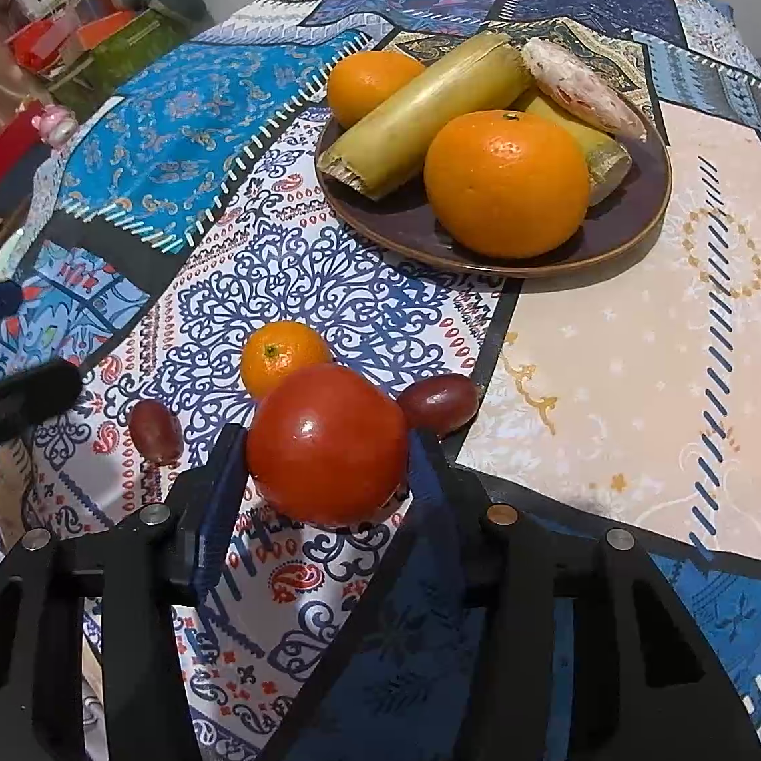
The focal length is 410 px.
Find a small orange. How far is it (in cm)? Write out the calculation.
Position in the image: (285, 355)
Edge pixels: (240, 374), (316, 332)
Span in pixels = √((316 - 240)² + (374 - 332)²) = 87 px
Actual span ≈ 3.1 cm
Distance = focal length × actual span / span in pixels = 410 × 3.1 / 87 = 14.6 cm
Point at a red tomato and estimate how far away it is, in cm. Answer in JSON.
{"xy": [328, 443], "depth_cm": 10.0}
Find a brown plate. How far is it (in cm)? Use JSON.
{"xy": [630, 229], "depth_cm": 13.2}
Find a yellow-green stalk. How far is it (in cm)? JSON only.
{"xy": [423, 112], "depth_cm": 15.5}
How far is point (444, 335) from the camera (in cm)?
15.2
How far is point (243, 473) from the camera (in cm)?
10.5
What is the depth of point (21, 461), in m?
0.180
